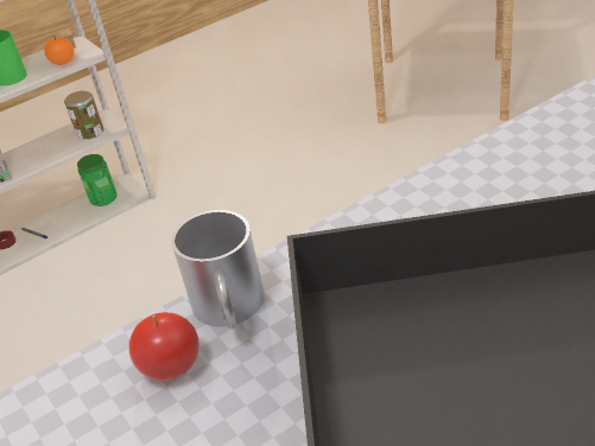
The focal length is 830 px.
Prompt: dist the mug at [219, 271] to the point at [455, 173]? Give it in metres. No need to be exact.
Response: About 0.3m.

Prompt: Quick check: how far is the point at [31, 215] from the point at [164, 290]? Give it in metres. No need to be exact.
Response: About 0.6m.

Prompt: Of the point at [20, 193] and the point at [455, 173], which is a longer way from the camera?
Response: The point at [20, 193].

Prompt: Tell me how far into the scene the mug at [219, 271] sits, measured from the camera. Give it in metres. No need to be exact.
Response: About 0.7m.

